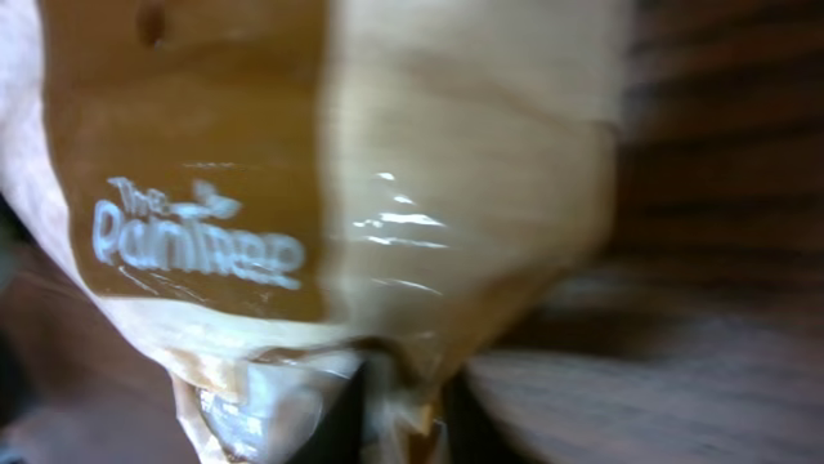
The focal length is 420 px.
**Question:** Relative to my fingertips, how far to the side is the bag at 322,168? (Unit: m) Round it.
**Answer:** Left by 0.02m

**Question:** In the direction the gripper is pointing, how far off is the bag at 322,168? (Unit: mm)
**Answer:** 22mm

